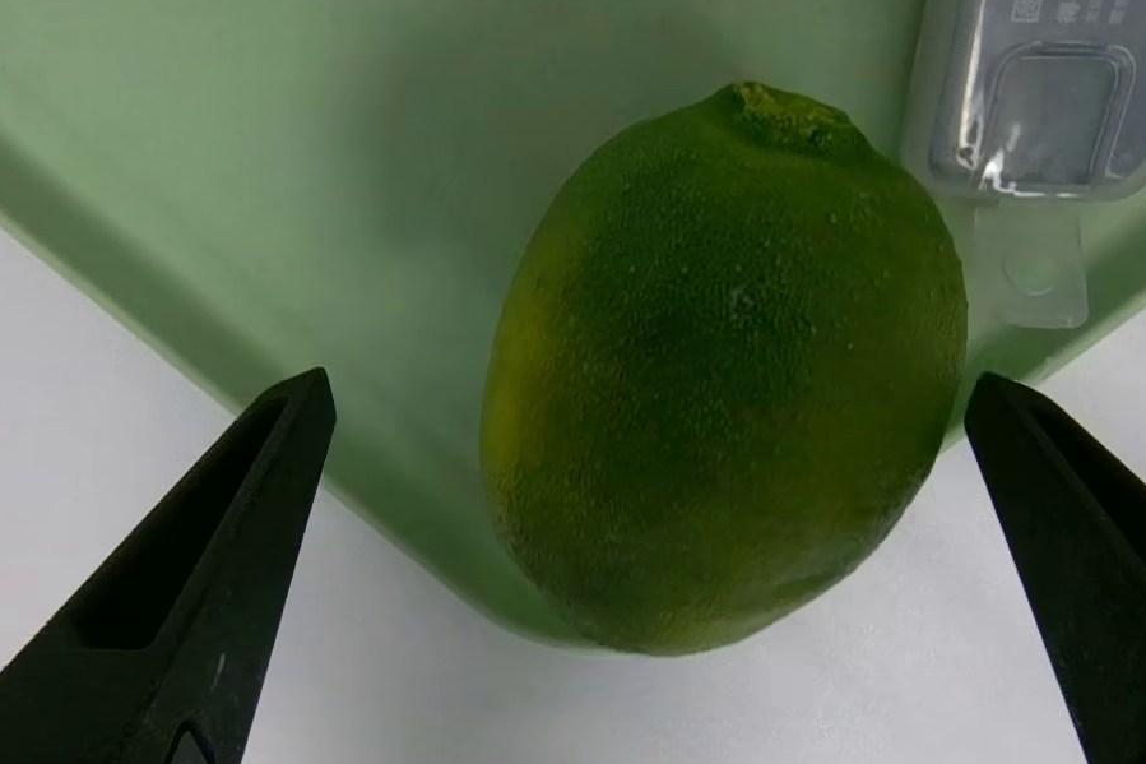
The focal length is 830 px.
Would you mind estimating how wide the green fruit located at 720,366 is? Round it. 7 cm
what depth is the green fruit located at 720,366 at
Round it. 9 cm
